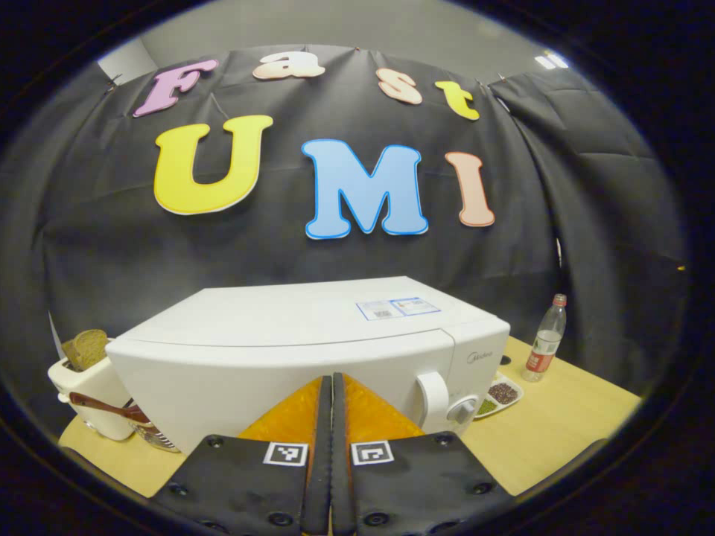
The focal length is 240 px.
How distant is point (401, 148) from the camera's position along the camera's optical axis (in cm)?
64.5

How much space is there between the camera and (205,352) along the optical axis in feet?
0.51

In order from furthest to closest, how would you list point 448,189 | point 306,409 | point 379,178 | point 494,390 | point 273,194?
1. point 448,189
2. point 379,178
3. point 273,194
4. point 494,390
5. point 306,409

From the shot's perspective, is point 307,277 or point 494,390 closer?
point 494,390

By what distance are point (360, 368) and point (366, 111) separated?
0.80 metres

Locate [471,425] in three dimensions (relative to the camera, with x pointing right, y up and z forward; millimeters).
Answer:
(227, -328, 314)

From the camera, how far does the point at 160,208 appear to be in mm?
431

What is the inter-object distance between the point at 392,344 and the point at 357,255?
442 millimetres

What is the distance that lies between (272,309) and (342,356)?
0.473 feet

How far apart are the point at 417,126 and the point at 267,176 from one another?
0.55 m

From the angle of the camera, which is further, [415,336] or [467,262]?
[467,262]

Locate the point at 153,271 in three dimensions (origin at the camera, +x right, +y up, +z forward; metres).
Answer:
(-0.510, -0.006, 0.439)

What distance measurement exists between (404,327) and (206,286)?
0.49 metres

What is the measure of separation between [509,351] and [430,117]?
933mm

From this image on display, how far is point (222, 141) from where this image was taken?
1.593ft

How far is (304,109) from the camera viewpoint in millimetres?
548

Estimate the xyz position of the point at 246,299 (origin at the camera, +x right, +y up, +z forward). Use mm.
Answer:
(-163, -53, 320)

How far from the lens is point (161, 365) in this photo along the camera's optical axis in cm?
13.4

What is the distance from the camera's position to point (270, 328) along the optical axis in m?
0.22

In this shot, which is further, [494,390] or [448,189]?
[448,189]

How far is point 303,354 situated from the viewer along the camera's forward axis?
169mm

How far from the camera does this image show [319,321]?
0.24 meters

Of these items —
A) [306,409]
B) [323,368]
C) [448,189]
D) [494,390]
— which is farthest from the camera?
[448,189]
